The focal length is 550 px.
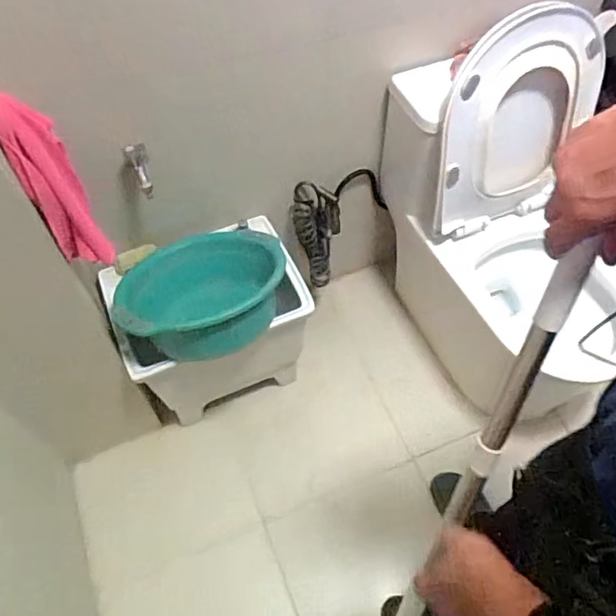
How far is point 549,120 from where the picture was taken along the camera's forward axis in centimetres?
109.6

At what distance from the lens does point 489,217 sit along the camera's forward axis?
4.095 feet

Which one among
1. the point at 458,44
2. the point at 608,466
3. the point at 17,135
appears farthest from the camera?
the point at 458,44

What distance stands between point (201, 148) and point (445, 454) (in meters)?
0.926

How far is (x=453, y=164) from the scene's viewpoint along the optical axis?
108.3 centimetres

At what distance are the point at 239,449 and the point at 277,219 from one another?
59.9cm

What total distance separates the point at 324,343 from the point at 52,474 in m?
0.743

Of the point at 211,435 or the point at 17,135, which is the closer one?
the point at 17,135

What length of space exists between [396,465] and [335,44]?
97.1 centimetres

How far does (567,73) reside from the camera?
104.5cm

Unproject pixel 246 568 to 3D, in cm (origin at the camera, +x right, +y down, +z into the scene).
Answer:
(-14.7, 61.9, 131.9)

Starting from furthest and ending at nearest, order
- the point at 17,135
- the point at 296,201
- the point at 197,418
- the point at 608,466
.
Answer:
the point at 197,418 → the point at 296,201 → the point at 17,135 → the point at 608,466

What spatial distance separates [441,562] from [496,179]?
0.829 metres

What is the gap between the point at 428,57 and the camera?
1152mm

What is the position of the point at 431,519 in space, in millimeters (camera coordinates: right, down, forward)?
(296, 508, 1332)

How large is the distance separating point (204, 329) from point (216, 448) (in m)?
0.527

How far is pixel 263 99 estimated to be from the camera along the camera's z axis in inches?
42.30

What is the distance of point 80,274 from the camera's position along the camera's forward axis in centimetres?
117.0

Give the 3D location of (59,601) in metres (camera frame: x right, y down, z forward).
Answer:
(-0.551, 0.651, 1.232)

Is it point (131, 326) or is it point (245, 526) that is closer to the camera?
point (131, 326)

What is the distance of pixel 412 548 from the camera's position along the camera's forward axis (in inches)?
52.09

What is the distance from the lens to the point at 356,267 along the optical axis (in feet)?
5.017
